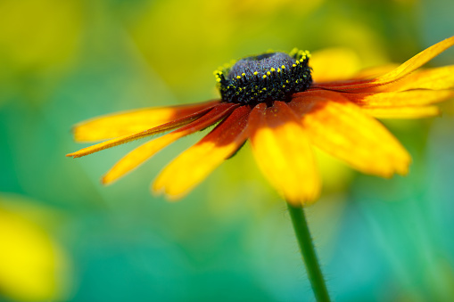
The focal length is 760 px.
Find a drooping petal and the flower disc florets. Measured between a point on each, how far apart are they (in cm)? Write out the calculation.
Drooping petal: pixel (139, 135), depth ≈ 13.3 cm
Flower disc florets: pixel (265, 77), depth ≈ 14.6 cm
Offset across the image ≈ 2.6 cm
Depth offset = 14.6 - 13.3 = 1.3 cm
Distance = √(offset across the image² + depth offset²) = √(2.6² + 1.3²) = 2.9 cm
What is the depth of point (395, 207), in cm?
19.3
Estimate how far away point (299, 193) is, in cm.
10.9
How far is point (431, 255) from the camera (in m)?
0.18
